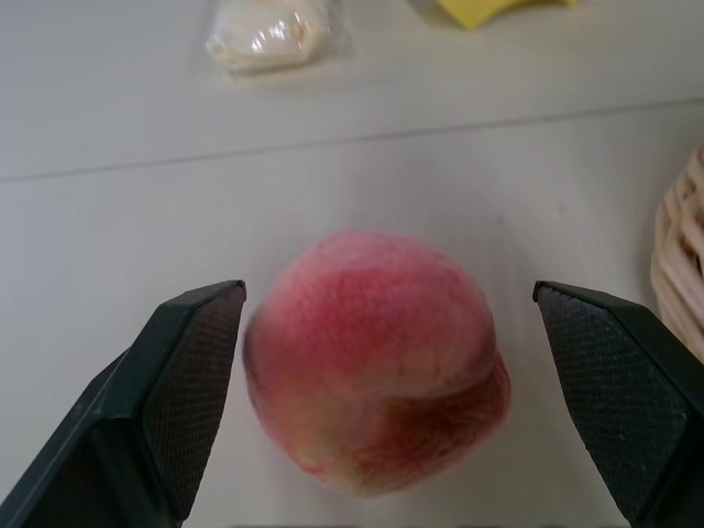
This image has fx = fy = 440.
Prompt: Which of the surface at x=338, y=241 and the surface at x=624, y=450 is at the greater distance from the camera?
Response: surface at x=338, y=241

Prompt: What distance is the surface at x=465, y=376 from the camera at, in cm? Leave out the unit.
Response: 8.8

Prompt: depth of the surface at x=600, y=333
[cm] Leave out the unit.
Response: 7.6

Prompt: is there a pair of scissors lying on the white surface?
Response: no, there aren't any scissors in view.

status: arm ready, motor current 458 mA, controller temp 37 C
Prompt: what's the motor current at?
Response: the motor current is 458 mA.

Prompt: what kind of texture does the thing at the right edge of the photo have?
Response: woven, like wicker

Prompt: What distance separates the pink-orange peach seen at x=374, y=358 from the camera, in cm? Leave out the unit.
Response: 8.2

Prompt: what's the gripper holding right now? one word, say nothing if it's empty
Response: nothing

